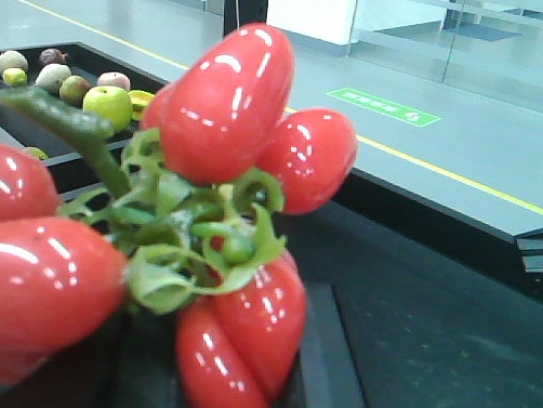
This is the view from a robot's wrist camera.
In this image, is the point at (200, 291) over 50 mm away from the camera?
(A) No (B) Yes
B
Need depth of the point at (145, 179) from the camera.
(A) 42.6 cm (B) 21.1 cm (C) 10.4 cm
C
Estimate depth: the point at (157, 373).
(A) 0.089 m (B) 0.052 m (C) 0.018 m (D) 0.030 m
A
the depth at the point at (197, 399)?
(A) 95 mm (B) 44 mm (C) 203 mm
A
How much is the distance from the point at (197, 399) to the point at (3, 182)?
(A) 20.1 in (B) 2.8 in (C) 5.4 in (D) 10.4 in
B
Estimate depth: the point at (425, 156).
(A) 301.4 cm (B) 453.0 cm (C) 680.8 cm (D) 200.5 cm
A
